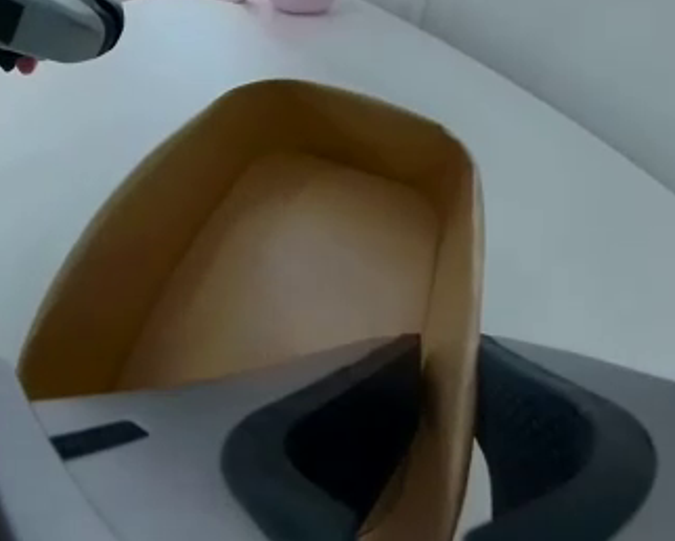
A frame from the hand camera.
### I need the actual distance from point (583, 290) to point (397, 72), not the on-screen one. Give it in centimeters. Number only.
29.0

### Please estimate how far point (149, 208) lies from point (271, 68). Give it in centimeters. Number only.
23.3

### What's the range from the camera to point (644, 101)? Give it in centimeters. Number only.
23.4

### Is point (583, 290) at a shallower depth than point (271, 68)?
Yes

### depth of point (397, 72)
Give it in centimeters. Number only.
30.2

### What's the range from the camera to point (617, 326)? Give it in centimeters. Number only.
16.3

